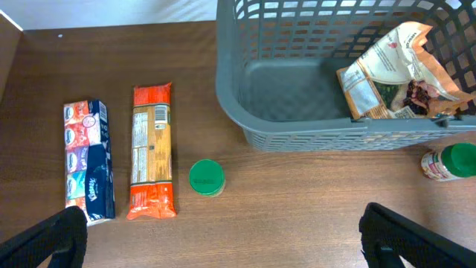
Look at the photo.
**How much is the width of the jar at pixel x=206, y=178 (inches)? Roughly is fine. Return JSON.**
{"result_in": 3}

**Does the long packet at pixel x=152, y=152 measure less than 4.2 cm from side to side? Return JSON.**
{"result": false}

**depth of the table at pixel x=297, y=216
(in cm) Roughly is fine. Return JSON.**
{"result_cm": 51}

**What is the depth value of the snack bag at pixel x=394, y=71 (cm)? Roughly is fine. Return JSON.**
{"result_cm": 45}

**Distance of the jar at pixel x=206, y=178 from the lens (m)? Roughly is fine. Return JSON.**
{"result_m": 0.45}

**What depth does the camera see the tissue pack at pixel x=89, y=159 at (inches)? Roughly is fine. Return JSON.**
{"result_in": 19}

